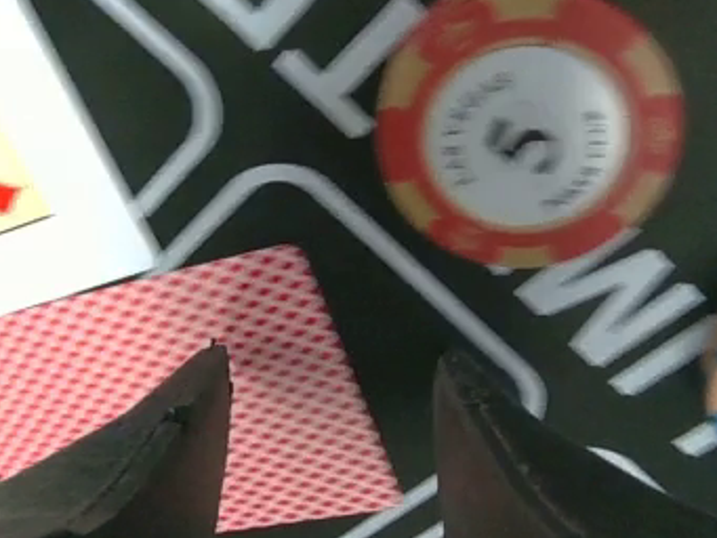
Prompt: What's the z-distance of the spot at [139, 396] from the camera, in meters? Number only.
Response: 0.165

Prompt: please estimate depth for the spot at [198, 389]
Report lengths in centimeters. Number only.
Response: 12.1

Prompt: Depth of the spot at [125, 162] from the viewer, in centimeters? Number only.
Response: 14.0

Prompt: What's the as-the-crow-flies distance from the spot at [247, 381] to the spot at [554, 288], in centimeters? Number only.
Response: 6.1

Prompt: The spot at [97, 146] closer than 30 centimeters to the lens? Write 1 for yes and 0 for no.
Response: 1

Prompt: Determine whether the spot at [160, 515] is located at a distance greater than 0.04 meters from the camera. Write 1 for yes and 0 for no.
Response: 1

